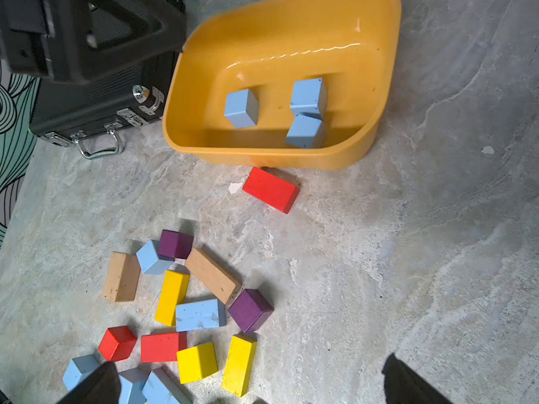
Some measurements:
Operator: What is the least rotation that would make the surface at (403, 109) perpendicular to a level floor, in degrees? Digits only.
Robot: 90
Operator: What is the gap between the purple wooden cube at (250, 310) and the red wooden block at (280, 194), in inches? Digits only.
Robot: 3
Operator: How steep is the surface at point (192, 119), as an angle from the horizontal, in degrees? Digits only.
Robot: 77
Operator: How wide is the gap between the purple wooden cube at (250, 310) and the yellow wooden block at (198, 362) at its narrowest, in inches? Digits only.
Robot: 2
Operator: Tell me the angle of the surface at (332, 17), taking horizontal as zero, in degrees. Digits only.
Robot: 80
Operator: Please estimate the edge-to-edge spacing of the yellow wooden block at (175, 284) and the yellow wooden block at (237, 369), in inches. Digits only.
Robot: 3
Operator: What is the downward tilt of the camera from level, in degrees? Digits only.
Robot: 62
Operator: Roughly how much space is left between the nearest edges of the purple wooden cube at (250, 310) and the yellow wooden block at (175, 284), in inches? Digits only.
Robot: 3
